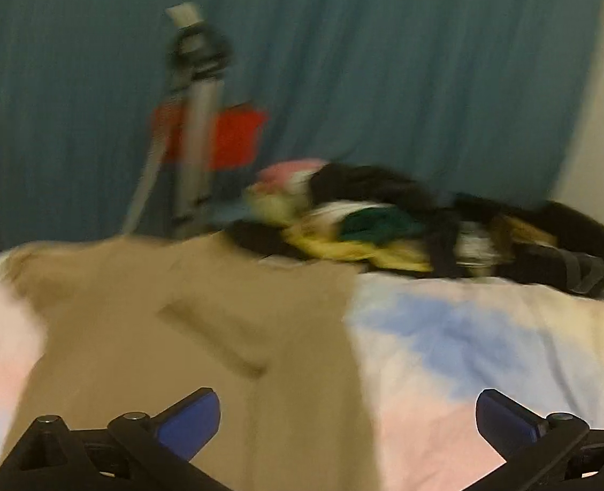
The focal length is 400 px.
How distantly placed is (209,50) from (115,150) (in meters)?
0.641

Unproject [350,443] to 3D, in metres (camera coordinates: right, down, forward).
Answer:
(0.042, 0.180, 0.330)

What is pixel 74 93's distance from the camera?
135.7 cm

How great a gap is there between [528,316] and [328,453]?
19.44 inches

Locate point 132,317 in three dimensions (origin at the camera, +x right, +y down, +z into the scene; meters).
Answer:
(-0.200, 0.079, 0.431)

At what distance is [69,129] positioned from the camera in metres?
1.402

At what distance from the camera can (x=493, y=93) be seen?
1575mm

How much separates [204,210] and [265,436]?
105.9 cm

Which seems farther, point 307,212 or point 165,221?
point 165,221

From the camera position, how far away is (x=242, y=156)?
1.218 m

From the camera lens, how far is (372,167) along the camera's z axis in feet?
4.241

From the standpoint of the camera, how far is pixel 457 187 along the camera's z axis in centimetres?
174.2

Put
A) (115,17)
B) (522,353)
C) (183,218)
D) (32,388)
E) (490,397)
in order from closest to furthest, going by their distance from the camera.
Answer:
(490,397) < (32,388) < (522,353) < (183,218) < (115,17)

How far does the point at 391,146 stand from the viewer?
5.364 ft

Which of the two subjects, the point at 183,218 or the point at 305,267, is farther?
the point at 183,218

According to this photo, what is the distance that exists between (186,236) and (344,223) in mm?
483

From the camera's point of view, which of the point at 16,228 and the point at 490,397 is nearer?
the point at 490,397

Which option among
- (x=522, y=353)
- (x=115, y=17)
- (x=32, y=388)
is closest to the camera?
(x=32, y=388)

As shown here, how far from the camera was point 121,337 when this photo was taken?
1.308 ft

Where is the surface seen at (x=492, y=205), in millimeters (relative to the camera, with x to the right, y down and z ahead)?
(874, -201, 1692)

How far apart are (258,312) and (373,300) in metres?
0.199

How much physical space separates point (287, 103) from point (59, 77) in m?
0.989

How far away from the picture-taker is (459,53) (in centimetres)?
149.2
